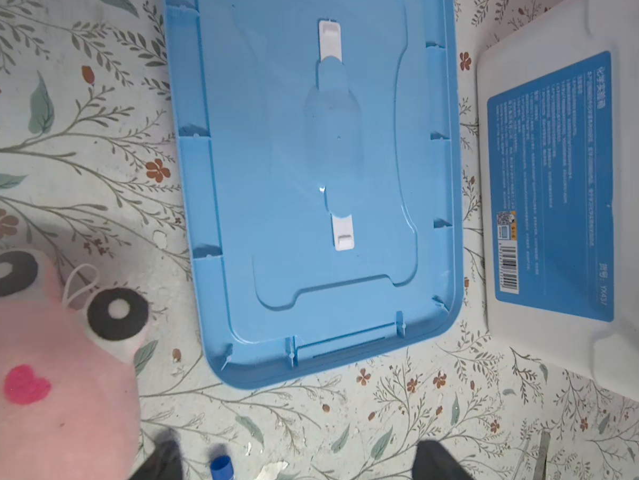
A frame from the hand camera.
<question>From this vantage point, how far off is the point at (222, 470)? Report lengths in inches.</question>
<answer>around 9.5 inches</answer>
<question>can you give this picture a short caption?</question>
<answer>plastic lid and plush toy on floral cloth</answer>
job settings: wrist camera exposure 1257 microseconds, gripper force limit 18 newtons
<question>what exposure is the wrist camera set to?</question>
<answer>1257 microseconds</answer>
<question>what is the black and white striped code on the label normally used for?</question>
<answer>a barcode is normally scanned to identify a product.</answer>
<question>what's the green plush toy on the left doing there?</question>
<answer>the plush toy on the left is actually pink, and it's just lying on the cloth.</answer>
